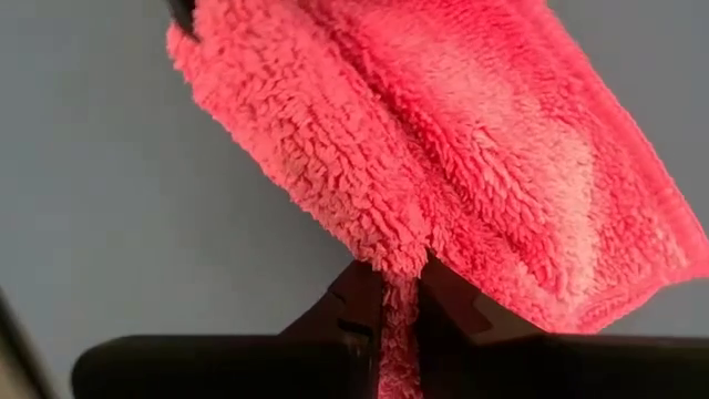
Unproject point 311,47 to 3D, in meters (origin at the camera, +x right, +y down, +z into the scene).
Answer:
(-0.013, -0.046, 0.107)

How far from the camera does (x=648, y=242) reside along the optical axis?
0.121 metres

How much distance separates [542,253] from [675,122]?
0.178 ft

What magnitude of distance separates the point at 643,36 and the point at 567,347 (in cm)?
11.2

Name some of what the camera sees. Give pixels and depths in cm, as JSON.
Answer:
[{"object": "towel", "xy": [400, 261], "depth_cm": 9.3}]

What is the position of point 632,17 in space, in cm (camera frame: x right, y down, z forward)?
(8.0, -5.3, 10.3)

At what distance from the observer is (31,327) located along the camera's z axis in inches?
5.83

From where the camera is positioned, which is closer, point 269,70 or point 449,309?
point 449,309

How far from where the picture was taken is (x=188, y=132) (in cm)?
12.5

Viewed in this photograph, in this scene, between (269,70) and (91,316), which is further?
(91,316)

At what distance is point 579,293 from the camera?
12.3 centimetres

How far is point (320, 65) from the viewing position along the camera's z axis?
0.107 m

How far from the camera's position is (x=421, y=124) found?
0.112 m

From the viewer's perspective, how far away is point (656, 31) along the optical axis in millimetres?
103

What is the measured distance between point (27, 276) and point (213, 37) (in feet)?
0.417

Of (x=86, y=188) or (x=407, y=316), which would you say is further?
(x=86, y=188)

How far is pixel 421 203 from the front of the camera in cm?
10.8

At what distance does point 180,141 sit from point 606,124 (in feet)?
0.477
